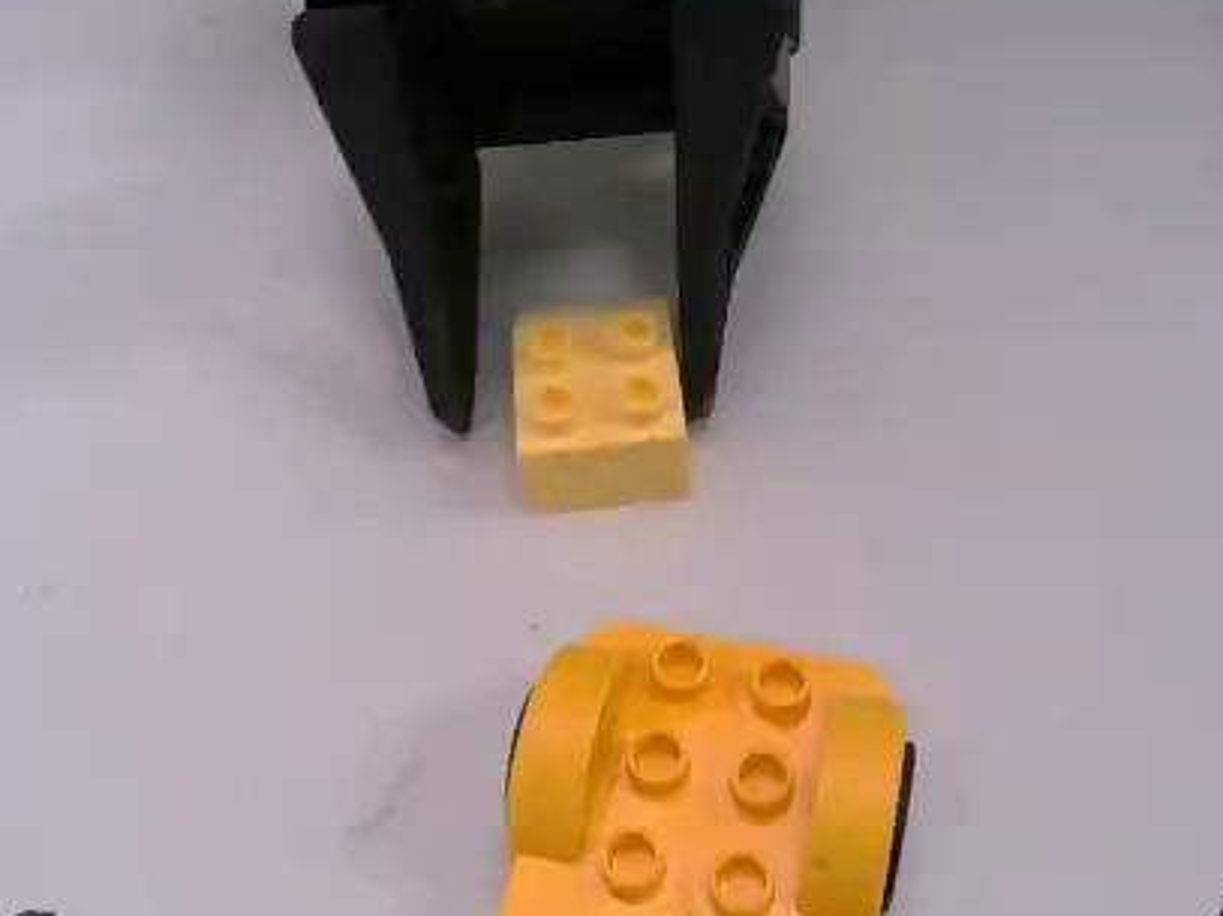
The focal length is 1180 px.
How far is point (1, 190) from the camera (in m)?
0.30
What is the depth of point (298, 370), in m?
0.26
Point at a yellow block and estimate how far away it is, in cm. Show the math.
Location: (596, 373)
Edges: (587, 310), (608, 504)
Apparent size = sqrt((608 - 587)^2 + (504 - 310)^2) = 195 px
Real size: about 4.0 cm
Distance = focal length * real size / apparent size = 1180 * 4.0 / 195 = 24.2 cm
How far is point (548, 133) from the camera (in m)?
0.26
